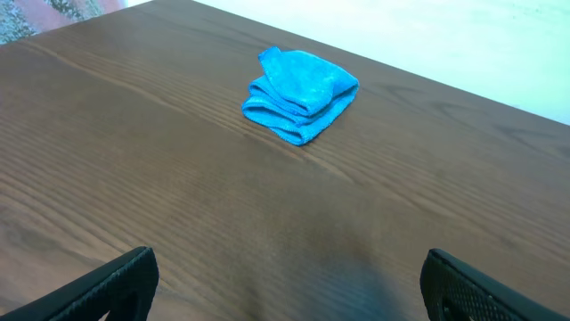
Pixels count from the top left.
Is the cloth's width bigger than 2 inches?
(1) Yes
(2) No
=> 1
